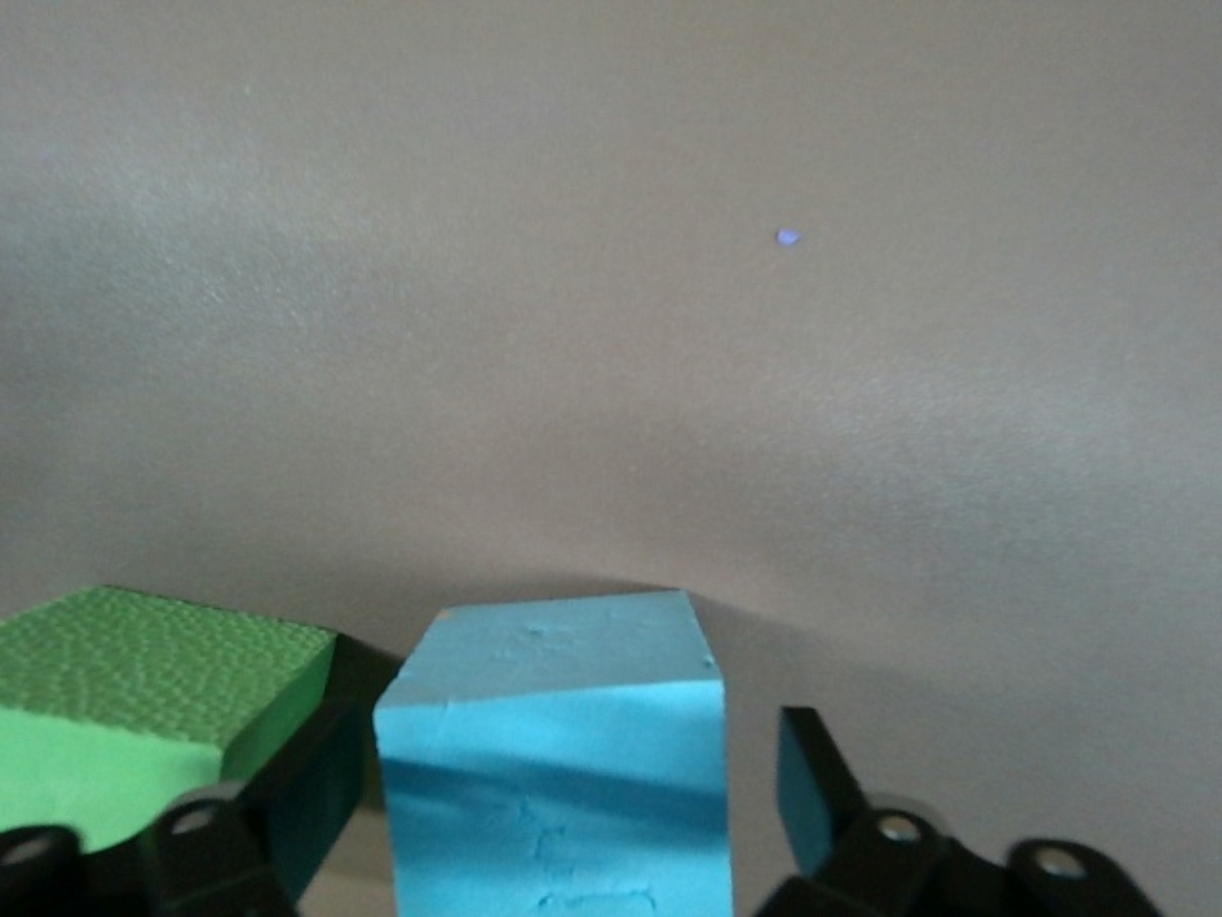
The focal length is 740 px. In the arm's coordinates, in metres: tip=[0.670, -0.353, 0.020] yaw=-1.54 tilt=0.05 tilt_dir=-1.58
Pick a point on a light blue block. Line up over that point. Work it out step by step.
Light blue block: at (556, 767)
Spot straight below the gripper: (570, 746)
Gap right in the image ≈ -0.002 m
Gap up in the image ≈ 0.013 m, after correcting for the viewing angle (in raw pixels, the point is below the landing spot)
Image right, in the arm's axes = (cos(yaw), sin(yaw)) = (cos(-1.54), sin(-1.54)) = (0.031, -1.000)
Image up, in the arm's axes = (-sin(yaw), cos(yaw)) = (1.000, 0.031)
Move = gap right × image right + gap up × image up = -0.002 × (0.031, -1.000) + 0.013 × (1.000, 0.031) = (0.013, 0.002) m
Target = tip + move = (0.670, -0.353) + (0.013, 0.002) = (0.683, -0.351) m
Length of the move = √(0.013² + 0.002²) = 0.013 m
Lined up before moving (within 0.02 m)? 0.013 < 0.02, so yes
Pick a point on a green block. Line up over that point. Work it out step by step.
Green block: at (134, 698)
Spot straight below the gripper: (570, 746)
Gap right in the image ≈ -0.080 m
Gap up in the image ≈ 0.023 m
Image right, in the arm's axes = (cos(yaw), sin(yaw)) = (cos(-1.54), sin(-1.54)) = (0.031, -1.000)
Image up, in the arm's axes = (-sin(yaw), cos(yaw)) = (1.000, 0.031)
Move = gap right × image right + gap up × image up = -0.080 × (0.031, -1.000) + 0.023 × (1.000, 0.031) = (0.021, 0.081) m
Target = tip + move = (0.670, -0.353) + (0.021, 0.081) = (0.691, -0.272) m
Length of the move = √(0.021² + 0.081²) = 0.084 m
Lined up before moving (within 0.02 m)? 0.084 ≥ 0.02, so no
